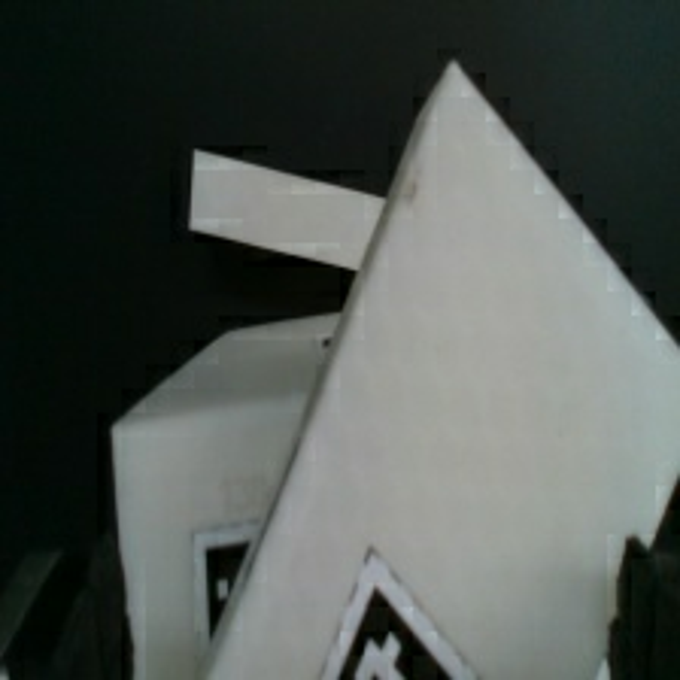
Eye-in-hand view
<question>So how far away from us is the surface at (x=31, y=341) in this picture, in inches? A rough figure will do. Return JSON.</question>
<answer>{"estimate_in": 10}</answer>
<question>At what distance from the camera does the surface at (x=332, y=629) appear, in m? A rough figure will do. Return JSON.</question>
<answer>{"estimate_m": 0.09}</answer>
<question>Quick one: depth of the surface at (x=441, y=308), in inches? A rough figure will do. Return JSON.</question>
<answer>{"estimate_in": 3}</answer>
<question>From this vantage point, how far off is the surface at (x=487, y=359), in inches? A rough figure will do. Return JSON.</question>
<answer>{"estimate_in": 3}</answer>
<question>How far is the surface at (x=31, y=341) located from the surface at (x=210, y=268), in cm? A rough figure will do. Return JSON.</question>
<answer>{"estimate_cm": 10}</answer>
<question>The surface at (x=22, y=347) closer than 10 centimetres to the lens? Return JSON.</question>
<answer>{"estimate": false}</answer>
